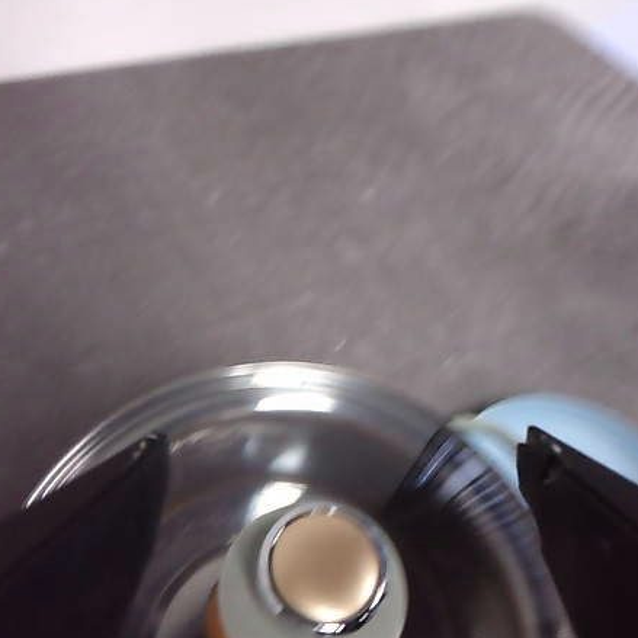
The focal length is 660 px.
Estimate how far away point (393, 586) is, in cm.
24.2
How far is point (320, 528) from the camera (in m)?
0.24
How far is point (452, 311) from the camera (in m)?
0.58
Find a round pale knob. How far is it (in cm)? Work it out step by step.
Pixel: (326, 570)
Opposite edges: (269, 568), (381, 568)
Apparent size = 381 − 269 = 112 px
True size ≈ 4.0 cm
Distance = focal length × true size ÷ apparent size = 660 × 4.0 ÷ 112 = 23.6 cm
